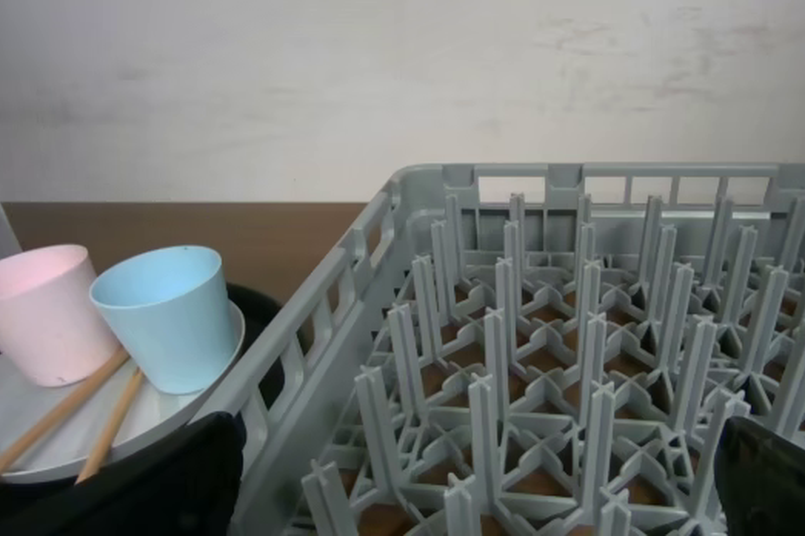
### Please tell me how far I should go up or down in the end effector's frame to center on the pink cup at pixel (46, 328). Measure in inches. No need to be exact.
down 4 inches

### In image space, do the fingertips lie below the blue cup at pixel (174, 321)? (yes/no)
yes

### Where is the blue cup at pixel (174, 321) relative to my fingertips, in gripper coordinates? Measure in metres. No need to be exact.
left 0.19 metres, down 0.09 metres, forward 0.19 metres

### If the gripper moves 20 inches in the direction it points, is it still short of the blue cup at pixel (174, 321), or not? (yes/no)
no

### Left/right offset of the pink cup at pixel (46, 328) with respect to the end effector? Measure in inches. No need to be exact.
left 11 inches

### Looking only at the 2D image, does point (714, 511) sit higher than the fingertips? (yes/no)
no

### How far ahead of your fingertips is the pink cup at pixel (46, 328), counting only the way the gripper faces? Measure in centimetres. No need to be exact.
21 centimetres

